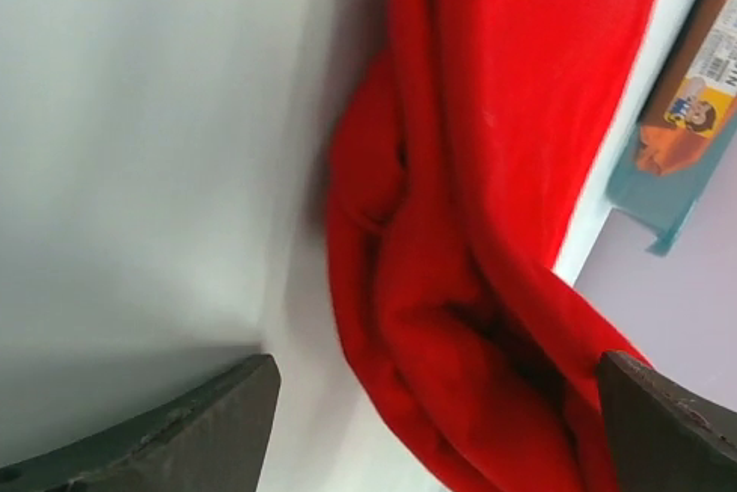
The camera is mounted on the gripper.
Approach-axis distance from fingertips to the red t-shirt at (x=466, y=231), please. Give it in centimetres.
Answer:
About 1.3 cm.
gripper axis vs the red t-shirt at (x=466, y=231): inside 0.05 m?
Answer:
yes
